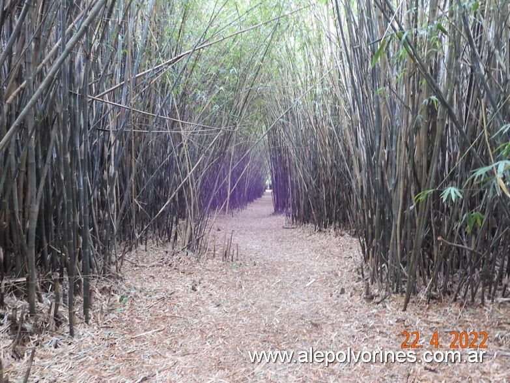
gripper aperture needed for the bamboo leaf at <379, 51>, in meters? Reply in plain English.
It's about 0.03 m across.
